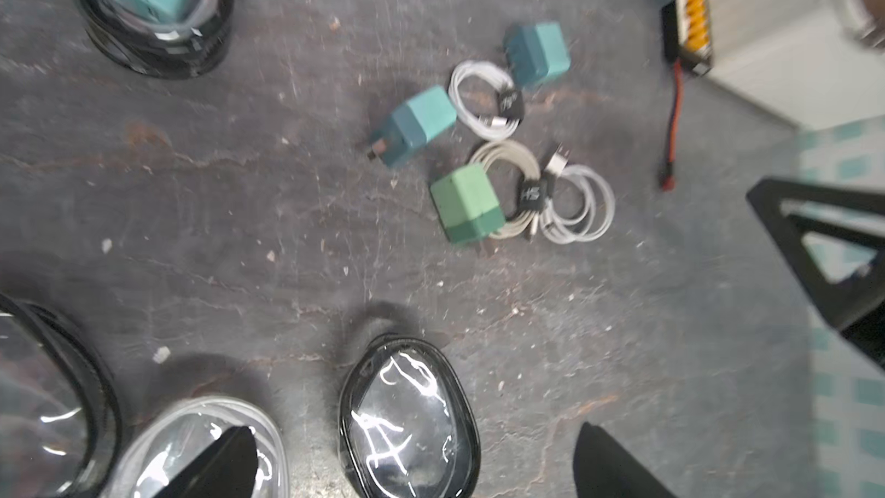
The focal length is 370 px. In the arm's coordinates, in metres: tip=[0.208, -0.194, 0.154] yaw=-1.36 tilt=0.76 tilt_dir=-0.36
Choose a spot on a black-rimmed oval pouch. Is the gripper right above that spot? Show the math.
Black-rimmed oval pouch: at (408, 432)
Spot straight below the gripper: (300, 362)
Error right in the picture ~ 0.073 m
Error up in the picture ~ -0.047 m
Picture right, in the arm's axes = (cos(yaw), sin(yaw)) = (cos(-1.36), sin(-1.36)) = (0.209, -0.978)
Picture up, in the arm's axes = (-sin(yaw), cos(yaw)) = (0.978, 0.209)
Move = error right * picture right + error up * picture up = 0.073 * (0.209, -0.978) + (-0.047) * (0.978, 0.209) = (-0.031, -0.081) m
Target = tip + move = (0.208, -0.194) + (-0.031, -0.081) = (0.177, -0.275) m
Distance to move = sqrt((-0.031)**2 + (-0.081)**2) = 0.087 m
Lined up (within 0.02 m)? 0.087 >= 0.02, so no
